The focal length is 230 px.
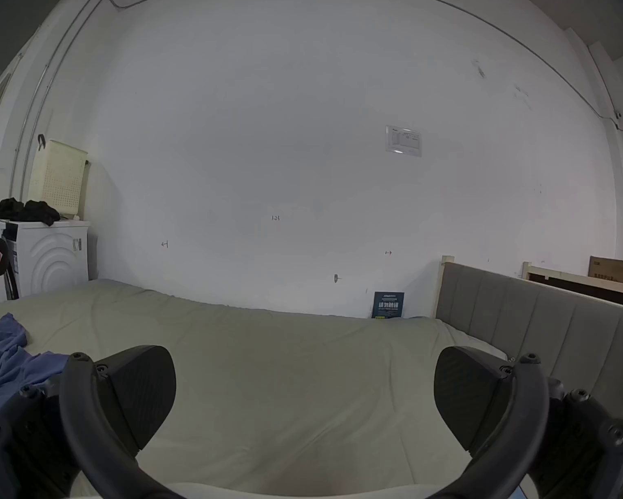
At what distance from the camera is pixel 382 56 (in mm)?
1091

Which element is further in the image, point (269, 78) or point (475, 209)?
point (475, 209)

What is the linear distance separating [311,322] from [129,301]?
87.0 centimetres

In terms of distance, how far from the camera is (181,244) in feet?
3.80

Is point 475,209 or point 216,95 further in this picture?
point 475,209

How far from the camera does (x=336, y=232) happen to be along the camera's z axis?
3.872ft

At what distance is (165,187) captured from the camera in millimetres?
1131

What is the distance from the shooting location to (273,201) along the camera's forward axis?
45.59 inches

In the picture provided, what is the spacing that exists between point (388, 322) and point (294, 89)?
135.7 cm

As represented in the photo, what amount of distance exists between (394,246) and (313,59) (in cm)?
120.7

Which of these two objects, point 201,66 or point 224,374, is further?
point 201,66

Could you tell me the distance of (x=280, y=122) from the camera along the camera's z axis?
3.690ft

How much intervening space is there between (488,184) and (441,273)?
0.70 meters

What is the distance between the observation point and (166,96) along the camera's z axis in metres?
1.08

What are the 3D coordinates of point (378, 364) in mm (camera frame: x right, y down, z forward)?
(212, 367, 662)

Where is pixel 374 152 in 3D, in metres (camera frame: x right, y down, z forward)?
(0.343, -0.519, 1.152)

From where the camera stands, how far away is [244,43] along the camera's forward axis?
3.466ft

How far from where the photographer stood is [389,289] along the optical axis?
121.1 cm

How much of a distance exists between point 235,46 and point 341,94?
79.3cm

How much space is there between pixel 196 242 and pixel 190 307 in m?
0.37

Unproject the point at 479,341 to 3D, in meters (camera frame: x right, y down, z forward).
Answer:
(0.659, 0.368, 0.714)
